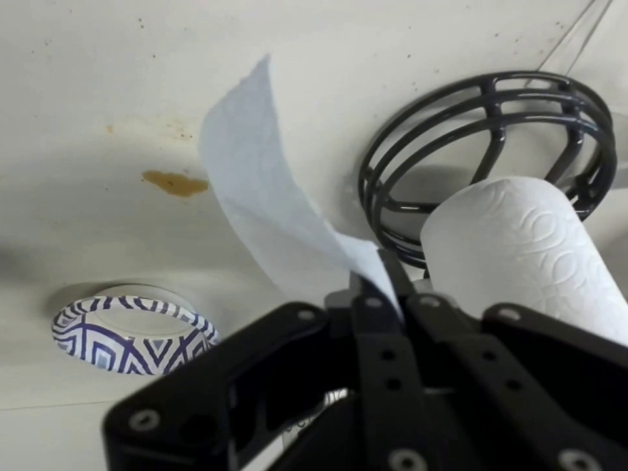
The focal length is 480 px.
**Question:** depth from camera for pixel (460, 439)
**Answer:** 85 millimeters from the camera.

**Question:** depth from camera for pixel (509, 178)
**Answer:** 285 millimeters from the camera.

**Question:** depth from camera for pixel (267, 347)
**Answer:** 106 millimeters from the camera.

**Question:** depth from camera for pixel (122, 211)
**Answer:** 351 millimeters from the camera.

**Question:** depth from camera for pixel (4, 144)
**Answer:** 295 millimeters from the camera.

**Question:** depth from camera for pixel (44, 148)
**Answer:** 300 millimeters from the camera.

